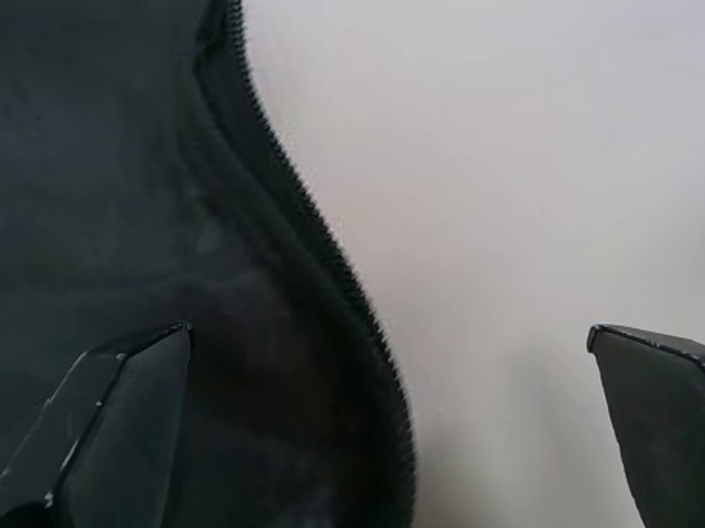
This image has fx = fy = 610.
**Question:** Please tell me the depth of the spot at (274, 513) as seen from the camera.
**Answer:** 4.1 inches

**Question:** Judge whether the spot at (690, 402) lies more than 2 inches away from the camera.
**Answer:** yes

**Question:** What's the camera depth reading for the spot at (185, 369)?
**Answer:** 3.8 inches

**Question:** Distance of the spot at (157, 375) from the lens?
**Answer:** 3.3 inches

